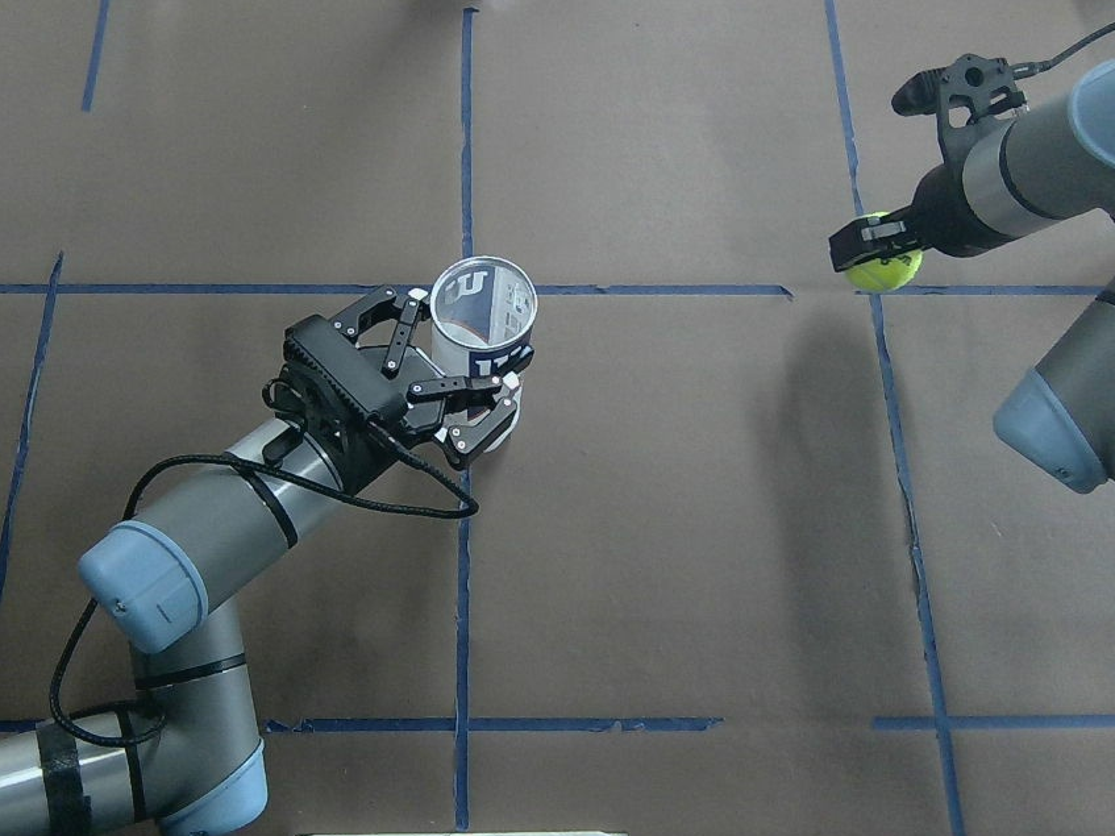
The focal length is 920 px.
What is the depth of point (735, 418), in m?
0.85
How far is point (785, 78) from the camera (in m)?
0.99
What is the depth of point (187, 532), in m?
0.54
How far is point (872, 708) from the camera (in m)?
0.76
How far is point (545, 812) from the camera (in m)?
0.73
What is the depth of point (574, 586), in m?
0.80
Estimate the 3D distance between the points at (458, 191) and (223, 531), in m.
0.50
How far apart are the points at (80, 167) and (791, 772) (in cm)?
87.4
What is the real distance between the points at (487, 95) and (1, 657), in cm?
70.6
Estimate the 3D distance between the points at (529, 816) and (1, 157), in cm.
81.3
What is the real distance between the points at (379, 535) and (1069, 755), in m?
0.60
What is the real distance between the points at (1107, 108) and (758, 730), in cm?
51.4
